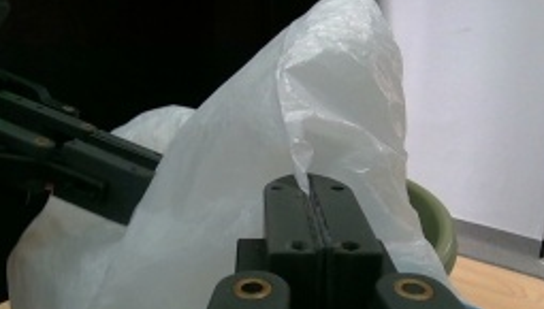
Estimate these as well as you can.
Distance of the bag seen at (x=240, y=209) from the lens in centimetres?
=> 13.0 centimetres
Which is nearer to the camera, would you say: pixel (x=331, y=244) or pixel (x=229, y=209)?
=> pixel (x=331, y=244)
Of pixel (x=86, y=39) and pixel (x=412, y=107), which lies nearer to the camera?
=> pixel (x=86, y=39)
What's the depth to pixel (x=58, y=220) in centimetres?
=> 21.0 centimetres
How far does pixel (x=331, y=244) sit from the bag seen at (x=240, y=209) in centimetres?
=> 5.5 centimetres
